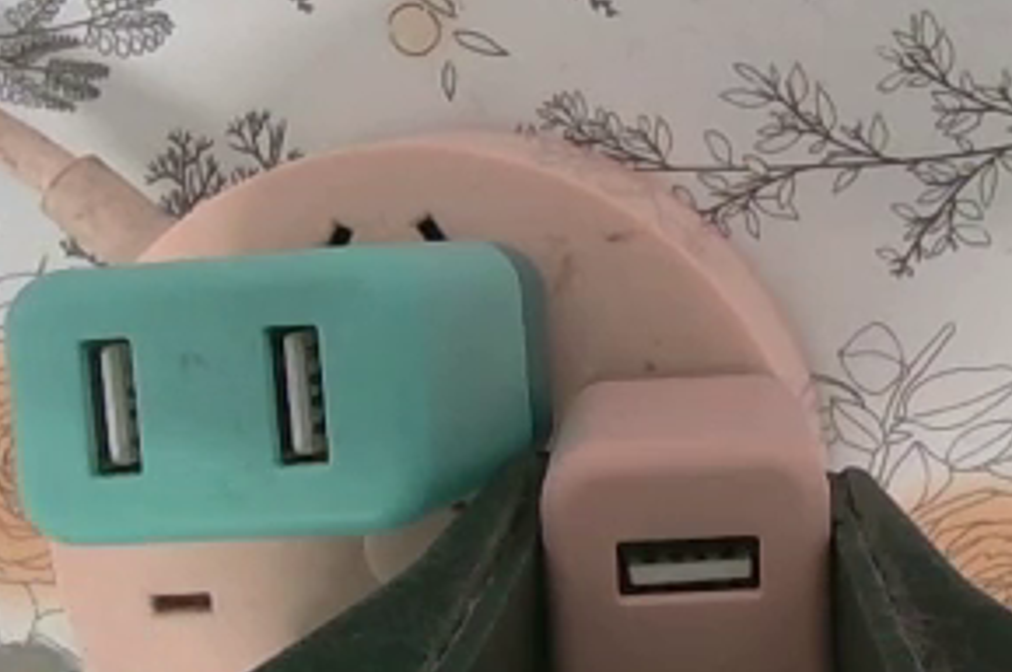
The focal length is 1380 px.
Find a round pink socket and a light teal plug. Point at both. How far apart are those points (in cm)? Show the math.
Round pink socket: pixel (635, 239), depth ≈ 16.4 cm
Light teal plug: pixel (267, 404), depth ≈ 12.3 cm
Gap in the image plane ≈ 3.5 cm
Depth gap = 16.4 - 12.3 = 4.1 cm
Distance = √(gap in the image plane² + depth gap²) = √(3.5² + 4.1²) = 5.4 cm
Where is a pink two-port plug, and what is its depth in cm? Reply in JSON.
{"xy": [688, 642], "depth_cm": 12.2}
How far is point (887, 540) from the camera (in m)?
0.117
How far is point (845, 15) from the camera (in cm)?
18.6
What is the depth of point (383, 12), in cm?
19.3
